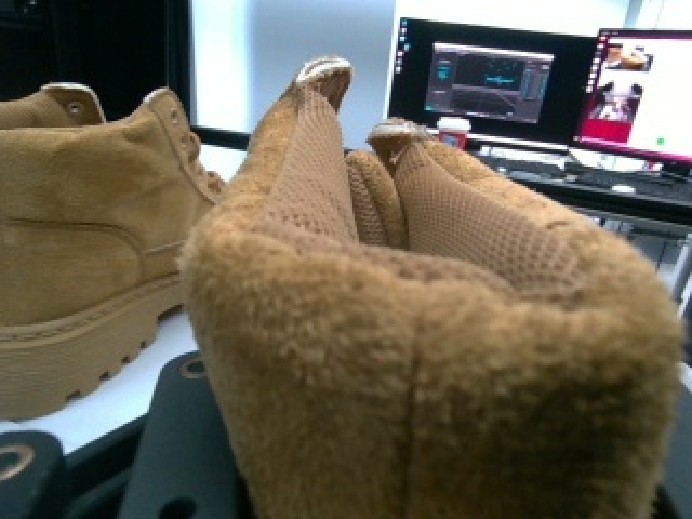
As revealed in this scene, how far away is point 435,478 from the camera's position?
0.158 feet

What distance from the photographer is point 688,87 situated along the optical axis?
50.96 inches

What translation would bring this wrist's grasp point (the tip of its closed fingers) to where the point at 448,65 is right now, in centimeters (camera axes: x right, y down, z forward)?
(31.6, -61.9, 137.0)

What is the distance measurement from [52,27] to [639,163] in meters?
1.70

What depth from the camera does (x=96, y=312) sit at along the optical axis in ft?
0.79

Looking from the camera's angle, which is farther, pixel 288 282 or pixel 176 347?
pixel 176 347

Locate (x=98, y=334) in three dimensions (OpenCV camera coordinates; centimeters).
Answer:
(-12.7, 3.8, 24.1)

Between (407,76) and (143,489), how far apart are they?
1.60m

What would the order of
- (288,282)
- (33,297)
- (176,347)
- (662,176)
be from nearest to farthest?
(288,282) < (33,297) < (176,347) < (662,176)

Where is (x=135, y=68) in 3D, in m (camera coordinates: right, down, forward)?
(-0.581, -0.528, 1.287)

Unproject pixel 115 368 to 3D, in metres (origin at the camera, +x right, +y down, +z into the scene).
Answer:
(-0.128, 0.061, 0.260)

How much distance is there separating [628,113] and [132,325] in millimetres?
1561

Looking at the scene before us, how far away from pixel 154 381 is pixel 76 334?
5.2cm

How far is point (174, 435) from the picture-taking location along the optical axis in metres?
0.07

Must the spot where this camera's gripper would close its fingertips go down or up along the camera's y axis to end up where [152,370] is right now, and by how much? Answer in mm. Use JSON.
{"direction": "down", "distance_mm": 58}

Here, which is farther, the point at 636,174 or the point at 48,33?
the point at 636,174

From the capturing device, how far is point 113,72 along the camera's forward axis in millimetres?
1301

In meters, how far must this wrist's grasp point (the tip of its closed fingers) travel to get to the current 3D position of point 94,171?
0.17

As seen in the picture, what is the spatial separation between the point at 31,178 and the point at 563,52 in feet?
5.17

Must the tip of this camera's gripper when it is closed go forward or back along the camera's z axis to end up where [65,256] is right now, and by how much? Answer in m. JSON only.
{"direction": "forward", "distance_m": 0.107}

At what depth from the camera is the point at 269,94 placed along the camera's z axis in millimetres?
1636

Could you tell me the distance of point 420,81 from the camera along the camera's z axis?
59.55 inches

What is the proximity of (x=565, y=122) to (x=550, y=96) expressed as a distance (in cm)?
9.7

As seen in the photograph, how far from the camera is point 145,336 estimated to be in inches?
11.19

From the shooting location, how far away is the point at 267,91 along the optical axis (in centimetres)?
163.5

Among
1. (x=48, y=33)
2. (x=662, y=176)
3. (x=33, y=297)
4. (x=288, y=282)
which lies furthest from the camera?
(x=662, y=176)

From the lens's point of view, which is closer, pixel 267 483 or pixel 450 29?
pixel 267 483
